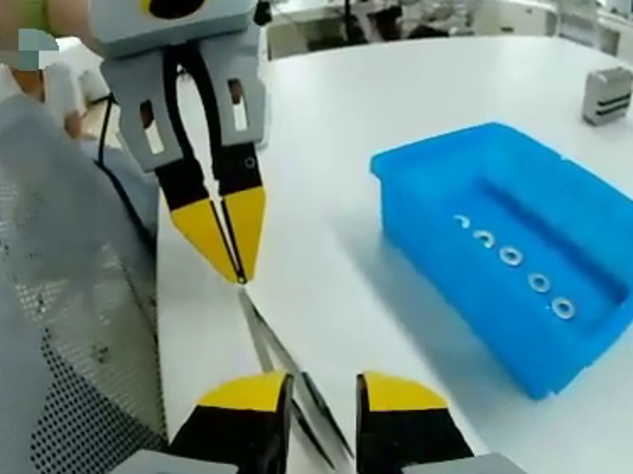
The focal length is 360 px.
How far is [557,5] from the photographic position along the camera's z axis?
1.916 metres

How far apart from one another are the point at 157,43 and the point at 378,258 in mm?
174

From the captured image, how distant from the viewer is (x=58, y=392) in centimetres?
13.1

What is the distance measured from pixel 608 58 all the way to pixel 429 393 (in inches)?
43.04

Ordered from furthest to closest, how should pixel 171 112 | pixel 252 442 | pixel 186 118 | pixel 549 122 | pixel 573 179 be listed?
1. pixel 186 118
2. pixel 549 122
3. pixel 573 179
4. pixel 171 112
5. pixel 252 442

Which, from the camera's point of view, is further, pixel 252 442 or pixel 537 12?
pixel 537 12

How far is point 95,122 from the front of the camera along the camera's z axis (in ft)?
10.015

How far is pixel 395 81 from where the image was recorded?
18.94 inches

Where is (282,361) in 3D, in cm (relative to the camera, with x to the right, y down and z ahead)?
(-1.7, 6.3, 17.2)

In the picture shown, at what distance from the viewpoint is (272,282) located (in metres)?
0.214

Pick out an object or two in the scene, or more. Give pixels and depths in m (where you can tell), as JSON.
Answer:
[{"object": "tweezers", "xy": [281, 360], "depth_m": 0.173}, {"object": "container", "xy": [586, 336]}]

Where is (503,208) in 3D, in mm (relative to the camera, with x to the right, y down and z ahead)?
(137, -18, 235)

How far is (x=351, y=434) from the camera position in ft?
0.459

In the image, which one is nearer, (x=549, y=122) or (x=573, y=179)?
(x=573, y=179)

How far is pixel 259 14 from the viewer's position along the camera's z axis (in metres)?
0.731

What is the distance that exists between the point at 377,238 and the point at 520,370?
12.7 cm

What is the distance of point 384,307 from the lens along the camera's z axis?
0.191 meters

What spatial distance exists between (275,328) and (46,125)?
0.217 m
